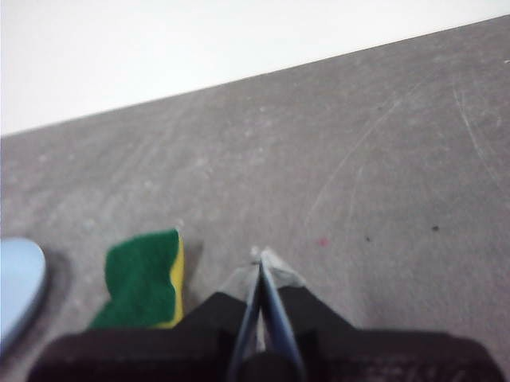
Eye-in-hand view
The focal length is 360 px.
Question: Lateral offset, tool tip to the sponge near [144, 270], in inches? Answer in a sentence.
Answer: The arm's lateral step to align the jaws with the sponge near [144, 270] is 3.6 in left.

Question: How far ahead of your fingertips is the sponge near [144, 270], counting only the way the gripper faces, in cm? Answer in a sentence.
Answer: Looking down the gripper's axis, the fingertips are behind the sponge near [144, 270] by 12.9 cm.

